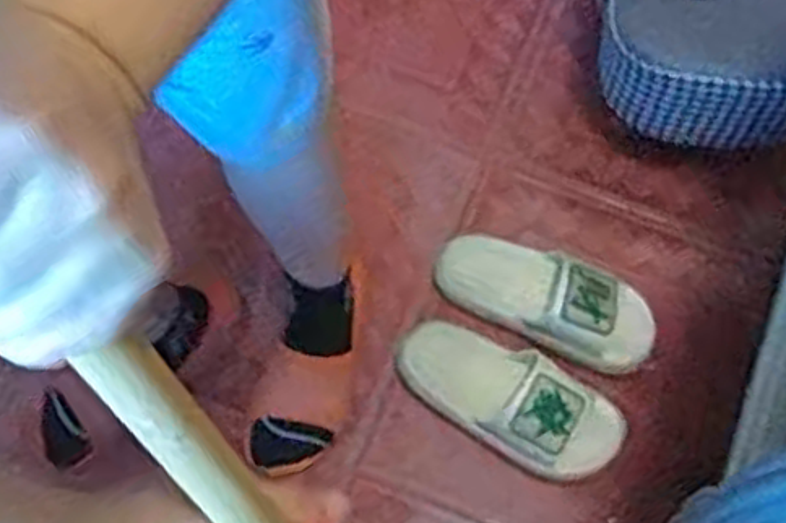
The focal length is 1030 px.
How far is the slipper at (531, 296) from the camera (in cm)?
112.1
